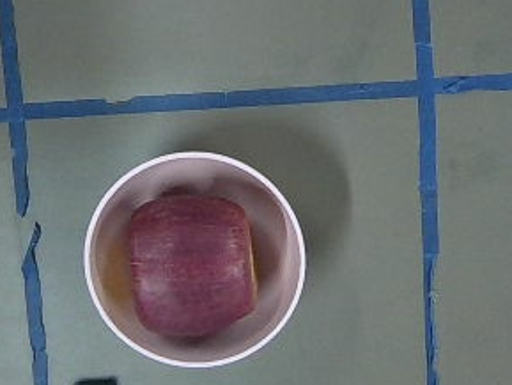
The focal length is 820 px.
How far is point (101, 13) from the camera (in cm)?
48.0
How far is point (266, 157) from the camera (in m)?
0.49
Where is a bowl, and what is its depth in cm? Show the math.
Pixel: (192, 172)
Endpoints: (85, 259), (305, 259)
Span in the image = 305 - 85 = 220 px
True span: about 11.9 cm
Distance from the camera = focal length * true span / span in the image = 820 * 11.9 / 220 = 44.4 cm
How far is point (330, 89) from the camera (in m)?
0.48
